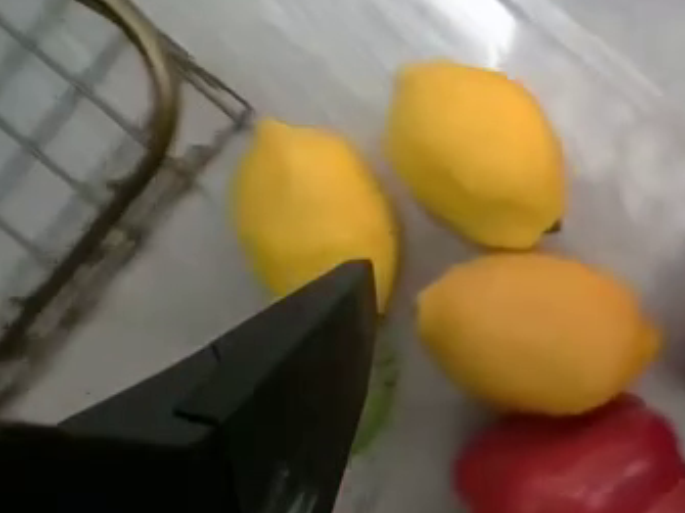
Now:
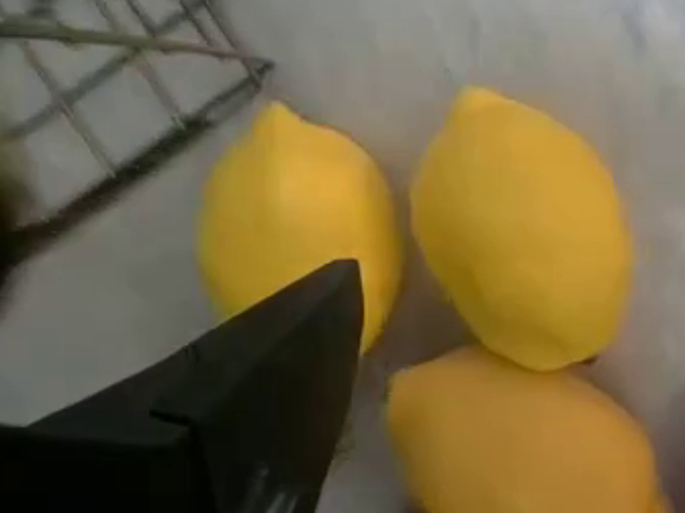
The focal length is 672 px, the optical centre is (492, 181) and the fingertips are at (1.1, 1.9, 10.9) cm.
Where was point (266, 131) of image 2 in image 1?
[270, 140]
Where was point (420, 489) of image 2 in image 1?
[468, 377]
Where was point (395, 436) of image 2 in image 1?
[433, 341]
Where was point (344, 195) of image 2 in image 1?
[340, 169]
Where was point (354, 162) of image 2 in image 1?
[339, 146]
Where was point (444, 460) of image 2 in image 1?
[479, 341]
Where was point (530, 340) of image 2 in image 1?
[509, 223]
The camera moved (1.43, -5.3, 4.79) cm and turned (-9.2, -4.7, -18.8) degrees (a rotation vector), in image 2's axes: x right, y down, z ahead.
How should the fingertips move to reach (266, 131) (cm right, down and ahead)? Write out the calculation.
Match in image 1: (270, 140)
Lens distortion: small
Corrected for the turn = (270, 140) rotated by (9.2, 4.7, 18.8) degrees = (366, -28)
Shift in y = -28 - 131 = -159 px
Pixels from centre = -28 - 181 = -209 px
Depth = (focal length * move down - pixels from centre * move ahead) / shift = (672 * (-5.3) - (-209) * 4.79) / (-159) = (-3561.6 - (-1001.11)) / (-159) = -2560.49 / (-159) = 16.1 cm
Right of the camera = (x - centre x) * depth / focal length = (266 - 492) * 16.1 / 672 = -5.4 cm
Down from the camera = (y - centre y) * depth / focal length = (131 - 181) * 16.1 / 672 = -1.2 cm
Offset = (right, down, depth) - fingertips = (-5.4, -1.2, 16.1) - (1.1, 1.9, 10.9) = (-6.5, -3.1, 5.2) cm
Between the fingers? no
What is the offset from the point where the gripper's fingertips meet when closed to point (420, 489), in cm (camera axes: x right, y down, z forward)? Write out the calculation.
Match in image 1: (468, 377)
Lens distortion: small
Corrected for the turn = (468, 377) rotated by (9.2, 4.7, 18.8) degrees = (480, 257)
Shift in y = 257 - 489 = -232 px
Pixels from centre = 257 - 181 = 76 px
Depth = (focal length * move down - pixels from centre * move ahead) / shift = (672 * (-5.3) - 76 * 4.79) / (-232) = (-3561.6 - 364.04) / (-232) = -3925.64 / (-232) = 16.9 cm
Right of the camera = (x - centre x) * depth / focal length = (420 - 492) * 16.9 / 672 = -1.8 cm
Down from the camera = (y - centre y) * depth / focal length = (489 - 181) * 16.9 / 672 = 7.7 cm
Offset = (right, down, depth) - fingertips = (-1.8, 7.7, 16.9) - (1.1, 1.9, 10.9) = (-2.9, 5.8, 6.0) cm
Between the fingers? no
